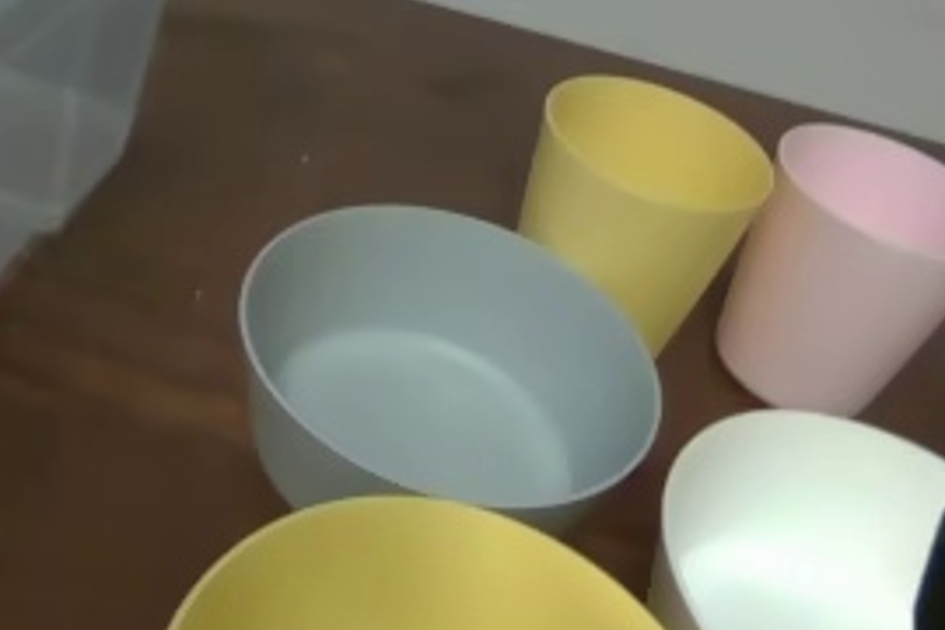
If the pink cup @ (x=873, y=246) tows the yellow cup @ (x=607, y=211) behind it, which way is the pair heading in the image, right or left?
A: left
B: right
B
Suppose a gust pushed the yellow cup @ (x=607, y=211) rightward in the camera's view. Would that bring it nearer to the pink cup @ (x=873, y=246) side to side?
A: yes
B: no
A
